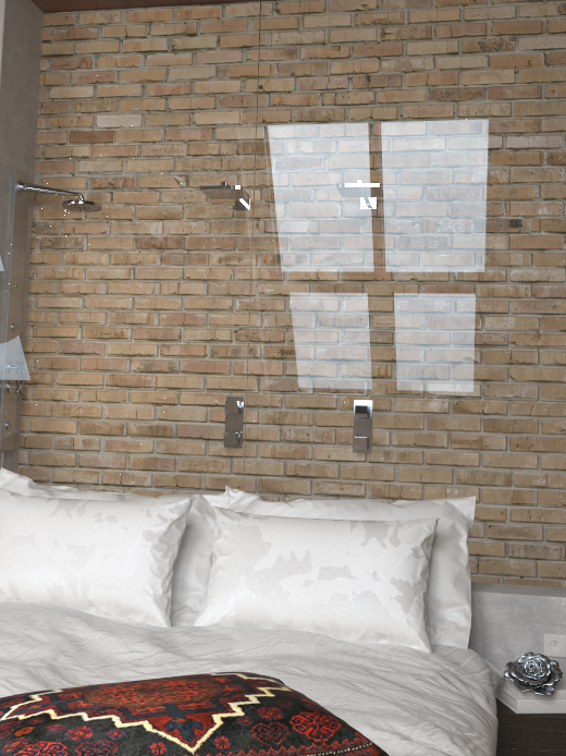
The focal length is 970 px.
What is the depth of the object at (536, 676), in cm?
289.6
